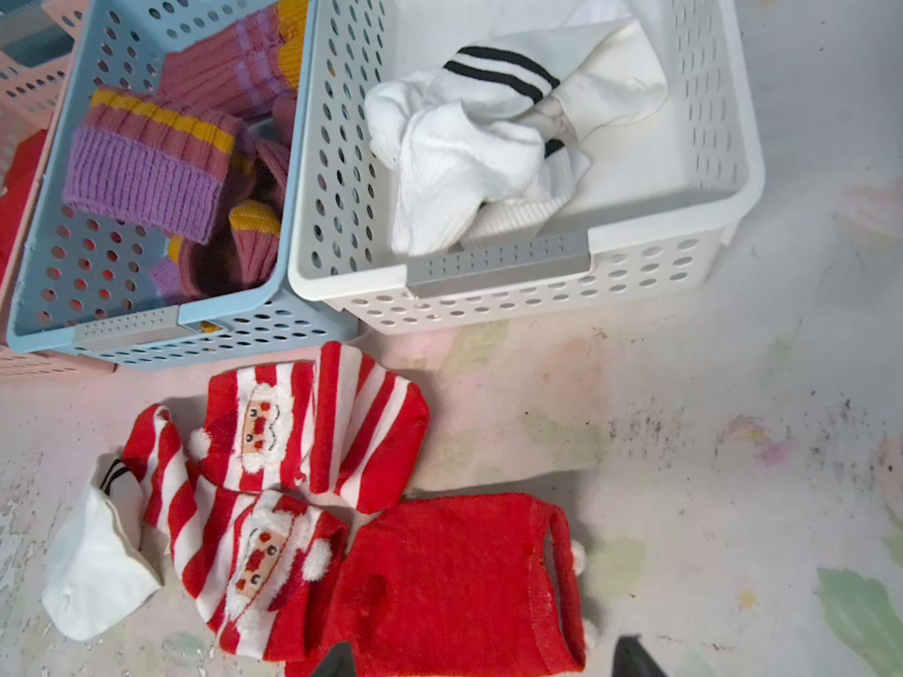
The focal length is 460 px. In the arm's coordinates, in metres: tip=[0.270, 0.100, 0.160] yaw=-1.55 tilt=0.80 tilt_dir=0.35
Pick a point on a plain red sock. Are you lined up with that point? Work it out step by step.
Plain red sock: at (450, 580)
Going straight down, the gripper lands at: (562, 594)
Offset right in the image ≈ -0.059 m
Offset up in the image ≈ 0.003 m
Image right, in the arm's axes = (cos(yaw), sin(yaw)) = (cos(-1.55), sin(-1.55)) = (0.021, -1.000)
Image up, in the arm's axes = (-sin(yaw), cos(yaw)) = (1.000, 0.021)
Move = offset right * image right + offset up * image up = -0.059 * (0.021, -1.000) + 0.003 * (1.000, 0.021) = (0.002, 0.059) m
Target = tip + move = (0.270, 0.100) + (0.002, 0.059) = (0.272, 0.159) m
Distance to move = sqrt(0.002^2 + 0.059^2) = 0.059 m
Lined up (within 0.02 m)? 0.059 >= 0.02, so no
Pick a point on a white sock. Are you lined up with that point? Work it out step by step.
White sock: at (96, 568)
Going straight down, the gripper lands at: (562, 594)
Offset right in the image ≈ -0.304 m
Offset up in the image ≈ 0.003 m
Image right, in the arm's axes = (cos(yaw), sin(yaw)) = (cos(-1.55), sin(-1.55)) = (0.021, -1.000)
Image up, in the arm's axes = (-sin(yaw), cos(yaw)) = (1.000, 0.021)
Move = offset right * image right + offset up * image up = -0.304 * (0.021, -1.000) + 0.003 * (1.000, 0.021) = (-0.003, 0.304) m
Target = tip + move = (0.270, 0.100) + (-0.003, 0.304) = (0.267, 0.404) m
Distance to move = sqrt((-0.003)^2 + 0.304^2) = 0.304 m
Lined up (within 0.02 m)? 0.304 >= 0.02, so no
